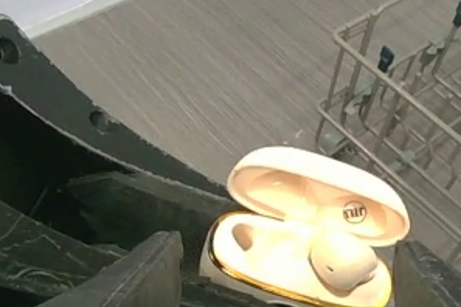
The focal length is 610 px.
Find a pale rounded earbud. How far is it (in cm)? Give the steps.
Location: (346, 262)
Endpoints: (311, 246), (372, 276)
Size in pixels = √((372 − 311)² + (276 − 246)²) = 68 px
True size ≈ 1.9 cm
Depth = focal length × true size ÷ size in pixels = 610 × 1.9 ÷ 68 = 17.0 cm
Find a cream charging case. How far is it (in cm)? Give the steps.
Location: (295, 191)
Endpoints: (276, 303), (345, 164)
Size in pixels = √((345 − 276)² + (303 − 164)²) = 155 px
True size ≈ 4.3 cm
Depth = focal length × true size ÷ size in pixels = 610 × 4.3 ÷ 155 = 16.9 cm
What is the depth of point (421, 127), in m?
0.581
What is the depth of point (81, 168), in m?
0.178
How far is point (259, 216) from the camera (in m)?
0.171
